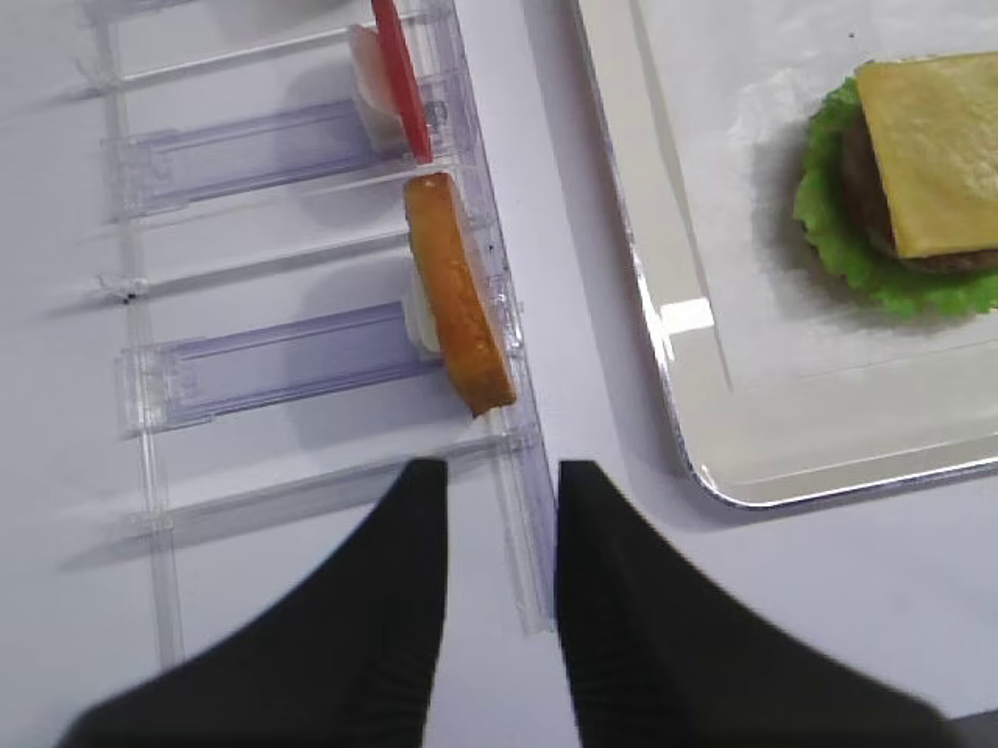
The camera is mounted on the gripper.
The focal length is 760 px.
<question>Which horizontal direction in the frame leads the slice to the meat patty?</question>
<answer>right</answer>
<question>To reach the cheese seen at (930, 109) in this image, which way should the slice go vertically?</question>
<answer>up</answer>
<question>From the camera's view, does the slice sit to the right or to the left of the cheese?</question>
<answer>left</answer>
